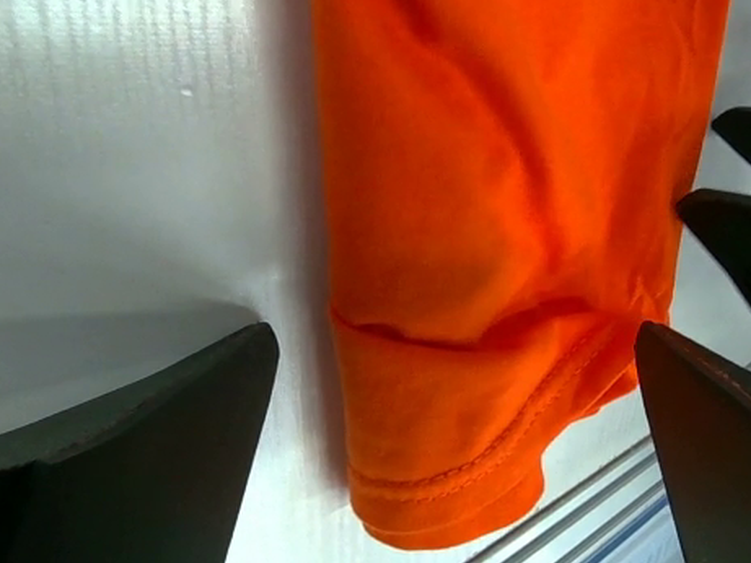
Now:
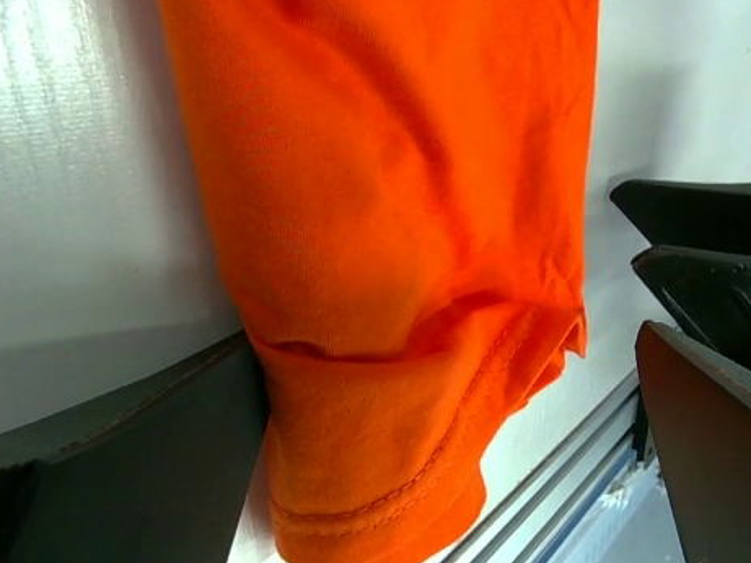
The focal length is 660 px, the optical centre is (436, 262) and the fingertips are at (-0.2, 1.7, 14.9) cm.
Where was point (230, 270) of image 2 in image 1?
[335, 255]
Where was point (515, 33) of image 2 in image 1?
[633, 58]
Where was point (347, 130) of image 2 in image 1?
[457, 143]
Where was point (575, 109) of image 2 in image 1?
[685, 137]
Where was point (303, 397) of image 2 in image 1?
[380, 375]
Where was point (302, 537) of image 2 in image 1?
[370, 498]
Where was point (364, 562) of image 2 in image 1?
[422, 529]
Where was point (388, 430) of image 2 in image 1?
[453, 413]
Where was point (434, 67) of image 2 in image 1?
[548, 88]
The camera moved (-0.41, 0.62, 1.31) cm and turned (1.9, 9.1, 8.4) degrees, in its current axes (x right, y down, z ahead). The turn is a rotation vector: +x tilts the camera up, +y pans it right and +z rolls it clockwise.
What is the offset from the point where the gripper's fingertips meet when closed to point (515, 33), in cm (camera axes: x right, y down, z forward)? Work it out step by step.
Match in image 1: (633, 58)
Lens distortion: small
Corrected for the turn = (633, 58) rotated by (-1.9, -9.1, -8.4) degrees = (493, 69)
Shift in y = 69 − 33 = 36 px
Pixels from centre = 69 − 262 = -193 px
Depth = (focal length × move down − pixels from centre × move ahead) / shift = (660 × 0.62 − (-193) × 1.31) / 36 = (409.2 − (-252.83)) / 36 = 662.03 / 36 = 18.4 cm
Right of the camera = (x − centre x) × depth / focal length = (515 − 436) × 18.4 / 660 = 2.2 cm
Down from the camera = (y − centre y) × depth / focal length = (33 − 262) × 18.4 / 660 = -6.4 cm
From the fingertips = (right, down, depth) − fingertips = (2.2, -6.4, 18.4) − (-0.2, 1.7, 14.9) = (2.4, -8.1, 3.5) cm
Between the fingers? no
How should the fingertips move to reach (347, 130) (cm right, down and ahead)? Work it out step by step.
Match in image 1: (457, 143)
Lens distortion: small
Corrected for the turn = (457, 143) rotated by (-1.9, -9.1, -8.4) degrees = (336, 170)
Shift in y = 170 − 130 = 40 px
Pixels from centre = 170 − 262 = -92 px
Depth = (focal length × move down − pixels from centre × move ahead) / shift = (660 × 0.62 − (-92) × 1.31) / 40 = (409.2 − (-120.52)) / 40 = 529.72 / 40 = 13.2 cm
Right of the camera = (x − centre x) × depth / focal length = (347 − 436) × 13.2 / 660 = -1.8 cm
Down from the camera = (y − centre y) × depth / focal length = (130 − 262) × 13.2 / 660 = -2.6 cm
From the fingertips = (right, down, depth) − fingertips = (-1.8, -2.6, 13.2) − (-0.2, 1.7, 14.9) = (-1.6, -4.3, -1.7) cm
Between the fingers? no
